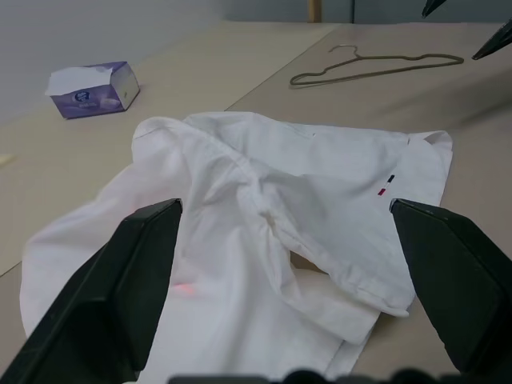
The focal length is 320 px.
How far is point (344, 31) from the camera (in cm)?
69.9
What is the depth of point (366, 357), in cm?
18.6
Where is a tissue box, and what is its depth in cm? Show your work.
Location: (100, 88)
Endpoints: (49, 95), (138, 84)
Apparent span = √((138 − 49)² + (95 − 84)²) = 90 px
Real span ≈ 14.6 cm
Distance from the camera = focal length × real span ÷ apparent span = 320 × 14.6 ÷ 90 = 51.9 cm
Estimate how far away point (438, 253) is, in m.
0.079
